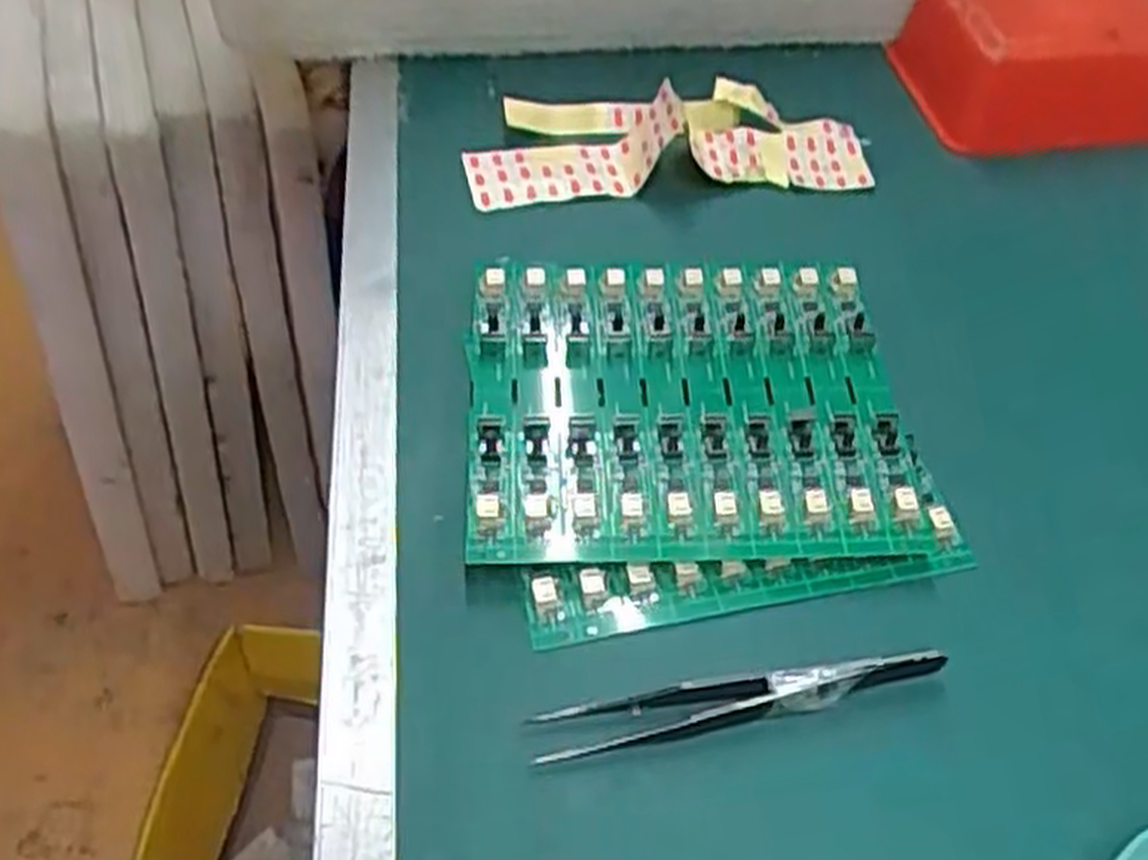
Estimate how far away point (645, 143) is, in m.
0.46
